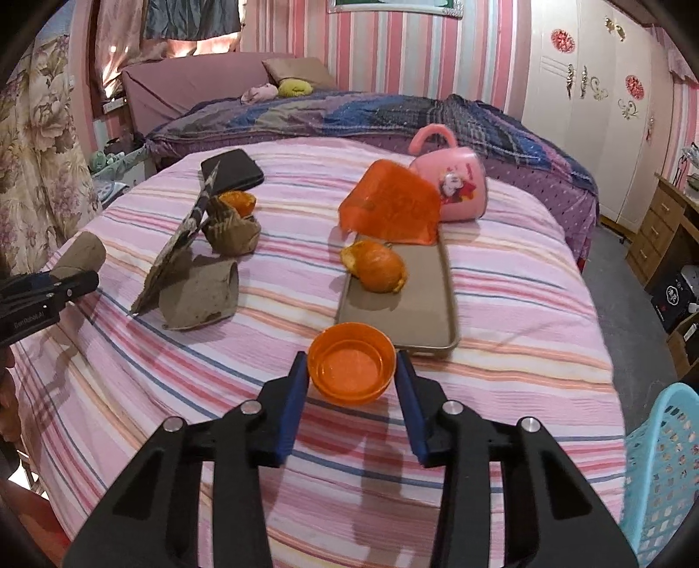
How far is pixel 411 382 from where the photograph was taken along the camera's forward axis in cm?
9.3

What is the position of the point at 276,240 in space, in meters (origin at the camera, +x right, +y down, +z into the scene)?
(-0.066, -0.041, 0.232)

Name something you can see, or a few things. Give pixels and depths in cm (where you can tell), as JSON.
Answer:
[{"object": "blue basket", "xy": [664, 471]}, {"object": "upturned orange bottle cap", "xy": [350, 365], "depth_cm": 11.6}, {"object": "snack wrapper", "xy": [169, 256], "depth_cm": 13.2}, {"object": "tan phone case", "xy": [402, 301], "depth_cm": 17.7}]

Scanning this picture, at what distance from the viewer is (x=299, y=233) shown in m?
0.240

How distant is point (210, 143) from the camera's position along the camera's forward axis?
92.1 cm

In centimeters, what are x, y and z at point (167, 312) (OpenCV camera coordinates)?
(-11.7, 1.7, 14.4)

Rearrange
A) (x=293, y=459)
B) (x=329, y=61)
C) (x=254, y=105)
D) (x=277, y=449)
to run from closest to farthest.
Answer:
(x=277, y=449) < (x=293, y=459) < (x=254, y=105) < (x=329, y=61)

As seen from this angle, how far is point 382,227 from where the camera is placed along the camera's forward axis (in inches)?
8.43

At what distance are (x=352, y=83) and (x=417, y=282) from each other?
2863 mm

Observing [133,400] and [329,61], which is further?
[329,61]

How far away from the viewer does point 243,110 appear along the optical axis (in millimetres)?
1004

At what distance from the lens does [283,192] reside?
0.304 meters

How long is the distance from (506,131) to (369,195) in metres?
0.909

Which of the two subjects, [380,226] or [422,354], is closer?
[422,354]

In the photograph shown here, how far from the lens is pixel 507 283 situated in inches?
7.31

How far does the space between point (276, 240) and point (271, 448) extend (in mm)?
195

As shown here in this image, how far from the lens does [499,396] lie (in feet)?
0.412

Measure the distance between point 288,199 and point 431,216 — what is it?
0.522ft
